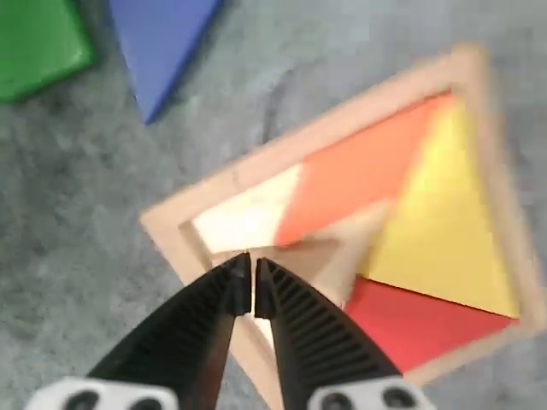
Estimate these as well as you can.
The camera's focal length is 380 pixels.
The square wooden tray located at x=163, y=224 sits 134mm from the camera.
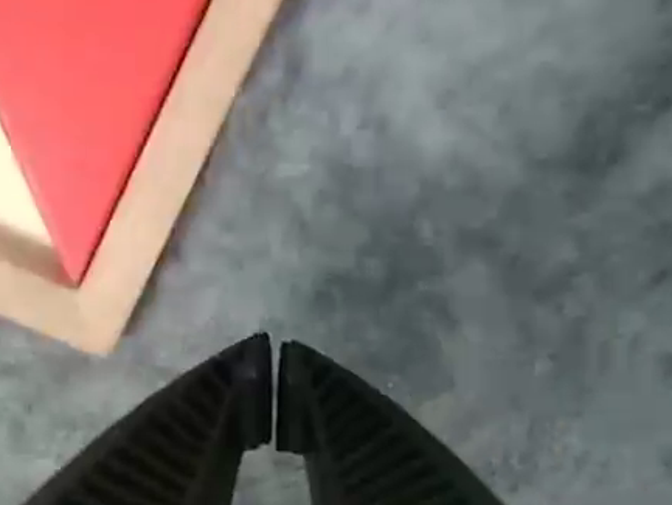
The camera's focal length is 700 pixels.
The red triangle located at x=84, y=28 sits 110mm from the camera.
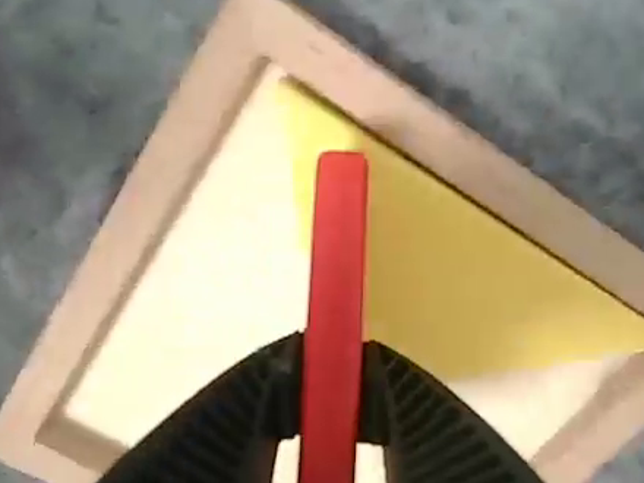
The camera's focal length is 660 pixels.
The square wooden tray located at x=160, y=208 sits 130mm from the camera.
